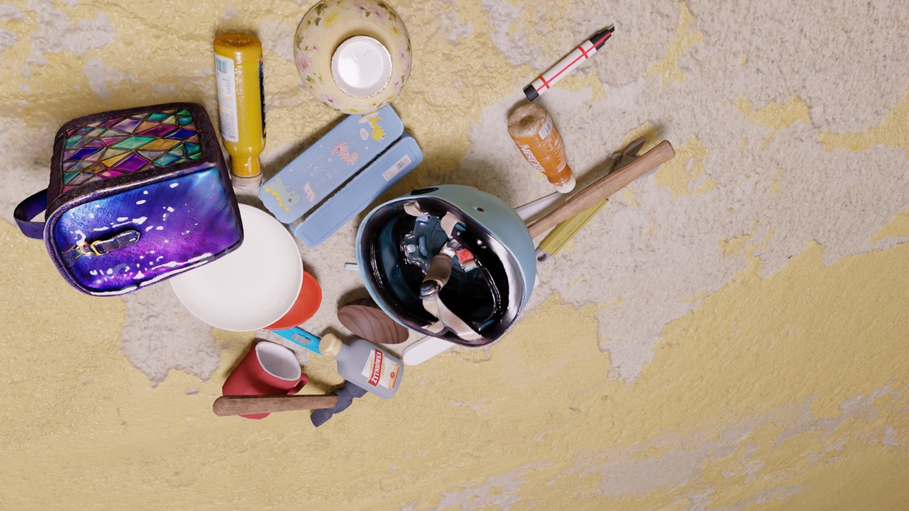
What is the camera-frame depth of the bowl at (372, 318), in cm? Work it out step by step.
Edge pixels: (349, 301), (399, 343)
Real size across the view ≈ 10.4 cm
Size in pixels = √((399 − 349)² + (343 − 301)²) = 65 px
Focal length ≈ 650 px
Depth = focal length × real size ÷ size in pixels = 650 × 10.4 ÷ 65 = 104.0 cm
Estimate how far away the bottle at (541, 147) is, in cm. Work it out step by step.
Edge pixels: (517, 107), (571, 191)
Real size across the view ≈ 14.4 cm
Size in pixels = √((571 − 517)² + (191 − 107)²) = 100 px
Depth = focal length × real size ÷ size in pixels = 650 × 14.4 ÷ 100 = 93.6 cm
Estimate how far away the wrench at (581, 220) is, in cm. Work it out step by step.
Edge pixels: (644, 137), (540, 262)
Real size across the view ≈ 26.3 cm
Size in pixels = √((644 − 540)² + (262 − 137)²) = 163 px
Depth = focal length × real size ÷ size in pixels = 650 × 26.3 ÷ 163 = 104.9 cm
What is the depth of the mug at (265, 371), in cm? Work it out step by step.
Edge pixels: (224, 381), (308, 380)
Real size across the view ≈ 13.5 cm
Size in pixels = √((308 − 224)² + (381 − 380)²) = 84 px
Depth = focal length × real size ÷ size in pixels = 650 × 13.5 ÷ 84 = 104.5 cm
